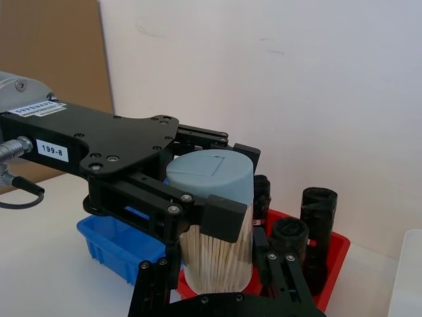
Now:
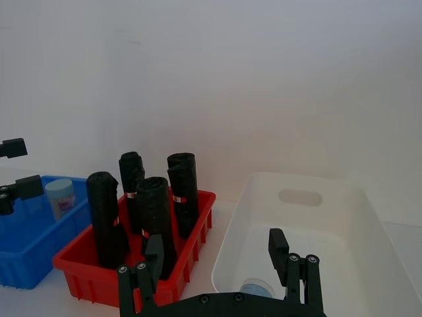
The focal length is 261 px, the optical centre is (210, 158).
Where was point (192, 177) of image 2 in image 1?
[330, 221]
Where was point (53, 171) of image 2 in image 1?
hidden
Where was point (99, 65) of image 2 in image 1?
[234, 74]
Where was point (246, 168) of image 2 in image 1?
[393, 213]
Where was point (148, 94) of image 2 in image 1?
[282, 109]
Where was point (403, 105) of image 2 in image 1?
out of view
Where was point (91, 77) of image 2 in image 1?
[223, 86]
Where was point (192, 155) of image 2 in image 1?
[334, 194]
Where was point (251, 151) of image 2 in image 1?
[406, 194]
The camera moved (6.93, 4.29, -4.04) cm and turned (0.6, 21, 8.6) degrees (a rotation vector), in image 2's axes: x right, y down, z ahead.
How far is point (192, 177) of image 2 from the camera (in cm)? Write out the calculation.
Match in image 1: (330, 221)
Lens distortion: small
Without the rotation = (330, 221) rotated by (-0.6, -21, -8.6) degrees = (235, 208)
Shift in x = 235 - 192 = 43 px
Pixels from centre = 235 - 210 = 25 px
Depth = (focal length * move right - pixels from centre * move ahead) / shift = (261 * 6.93 - 25 * (-4.04)) / 43 = (1808.73 - (-101)) / 43 = 1909.73 / 43 = 44.4 cm
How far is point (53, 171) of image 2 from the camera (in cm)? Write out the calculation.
Match in image 1: hidden, so can't triangulate
Depth by eye ≈ 73.8 cm
